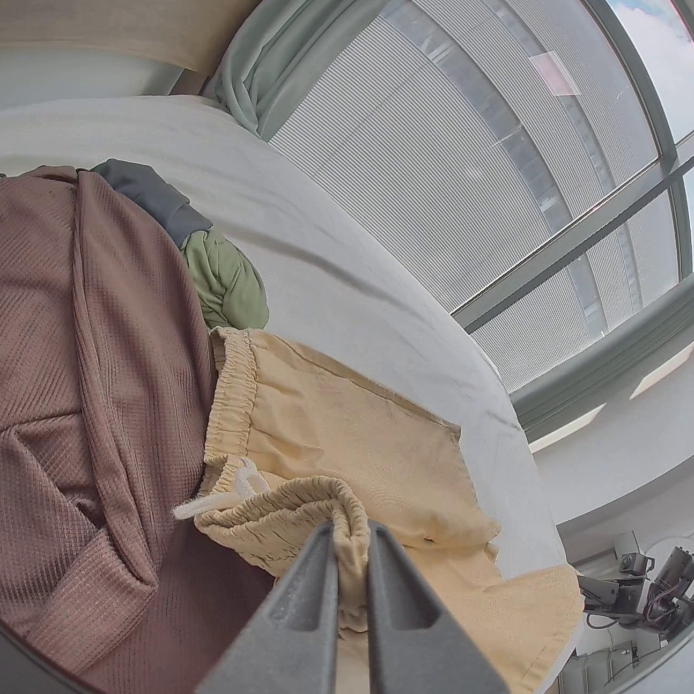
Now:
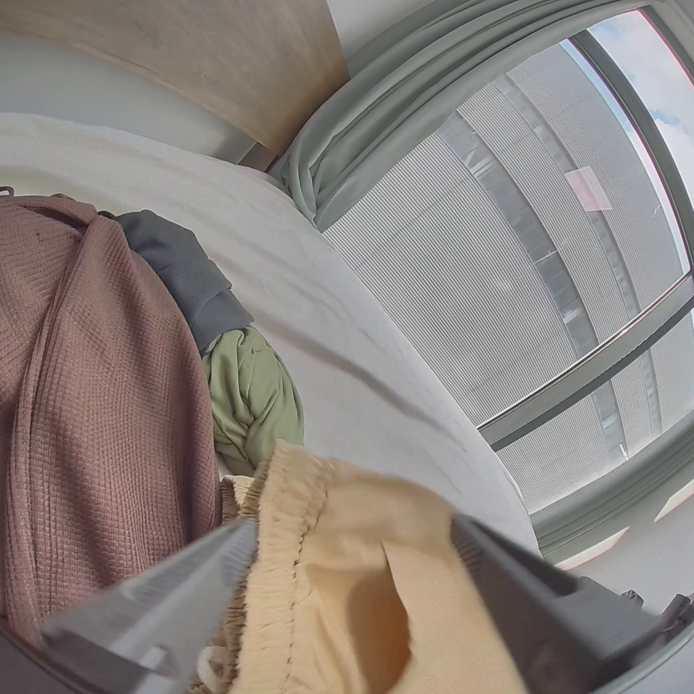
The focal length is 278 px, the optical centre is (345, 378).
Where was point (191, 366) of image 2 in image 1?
[175, 260]
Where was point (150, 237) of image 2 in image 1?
[120, 177]
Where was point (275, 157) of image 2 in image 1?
[206, 78]
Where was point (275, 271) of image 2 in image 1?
[225, 184]
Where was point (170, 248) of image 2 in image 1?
[137, 181]
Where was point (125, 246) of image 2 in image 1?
[108, 187]
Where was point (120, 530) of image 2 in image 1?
[148, 346]
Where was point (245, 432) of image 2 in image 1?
[221, 300]
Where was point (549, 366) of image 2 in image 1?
[516, 247]
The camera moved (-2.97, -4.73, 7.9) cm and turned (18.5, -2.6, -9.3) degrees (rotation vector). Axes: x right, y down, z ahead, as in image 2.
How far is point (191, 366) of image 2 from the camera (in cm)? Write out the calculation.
Same point in image 1: (175, 260)
Lens distortion: too large to triangulate
Estimated depth ≈ 15.3 cm
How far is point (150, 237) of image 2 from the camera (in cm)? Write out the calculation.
Same point in image 1: (120, 177)
Lens distortion: too large to triangulate
Estimated depth ≈ 16.5 cm
